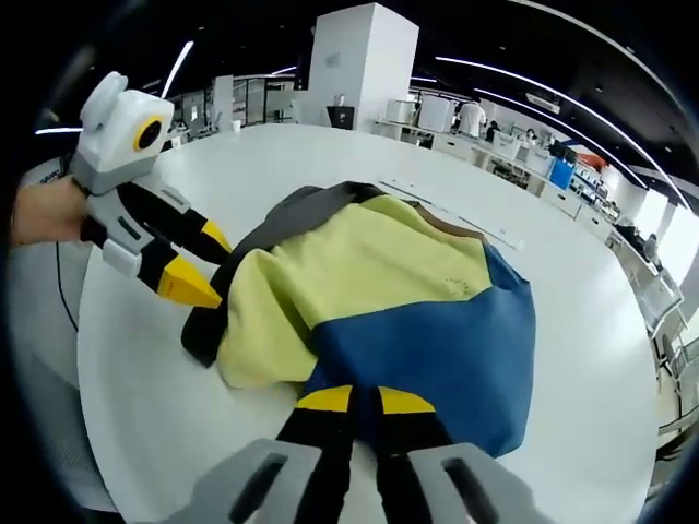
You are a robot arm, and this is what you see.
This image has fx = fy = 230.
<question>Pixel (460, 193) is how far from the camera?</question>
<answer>approximately 43.9 cm</answer>
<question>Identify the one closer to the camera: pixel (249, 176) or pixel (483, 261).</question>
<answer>pixel (483, 261)</answer>
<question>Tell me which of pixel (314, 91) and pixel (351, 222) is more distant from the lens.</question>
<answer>pixel (314, 91)</answer>
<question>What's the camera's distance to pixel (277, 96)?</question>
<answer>approximately 411.1 cm</answer>
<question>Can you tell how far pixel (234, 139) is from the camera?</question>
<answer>approximately 87.6 cm</answer>
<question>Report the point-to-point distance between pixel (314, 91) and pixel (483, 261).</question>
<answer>approximately 339.3 cm</answer>
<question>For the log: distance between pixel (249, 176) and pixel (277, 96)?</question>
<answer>approximately 598.3 cm</answer>
